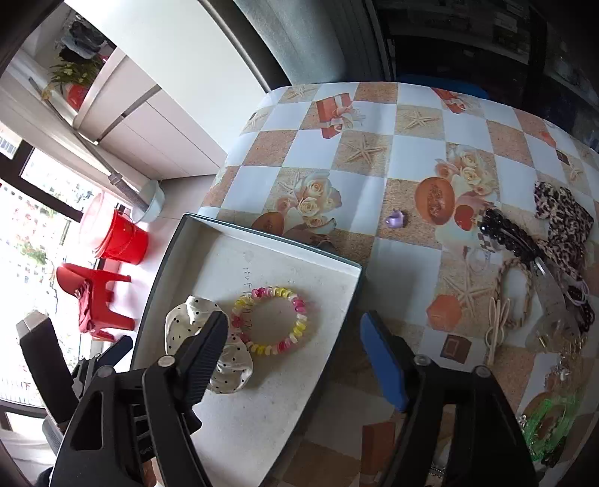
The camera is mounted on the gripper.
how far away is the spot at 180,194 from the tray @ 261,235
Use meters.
Looks like 1.346m.
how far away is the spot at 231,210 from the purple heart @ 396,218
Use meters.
Looks like 0.189m.
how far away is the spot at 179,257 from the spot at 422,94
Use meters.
Looks like 0.396m.
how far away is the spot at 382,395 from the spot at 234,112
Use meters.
Looks like 0.583m.
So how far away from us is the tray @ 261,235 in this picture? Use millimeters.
206mm or so.
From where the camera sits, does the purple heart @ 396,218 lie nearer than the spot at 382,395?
No.
